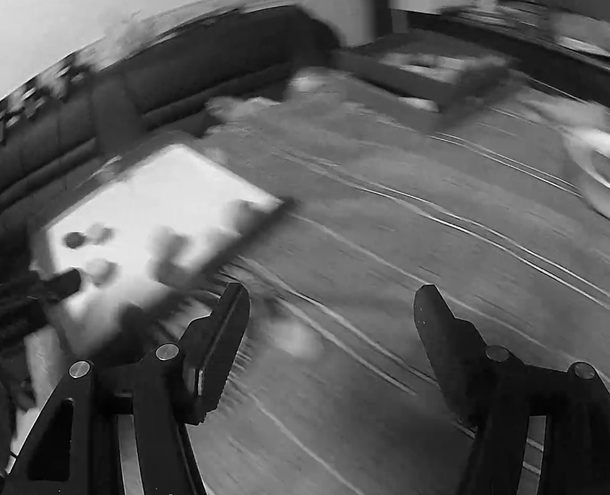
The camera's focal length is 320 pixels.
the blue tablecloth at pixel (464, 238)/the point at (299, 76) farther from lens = point at (299, 76)
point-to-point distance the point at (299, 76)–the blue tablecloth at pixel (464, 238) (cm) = 93
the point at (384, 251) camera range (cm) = 27
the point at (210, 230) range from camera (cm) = 32
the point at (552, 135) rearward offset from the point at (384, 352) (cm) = 14
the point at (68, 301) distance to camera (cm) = 27
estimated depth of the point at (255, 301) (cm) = 25
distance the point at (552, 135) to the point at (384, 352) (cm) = 42
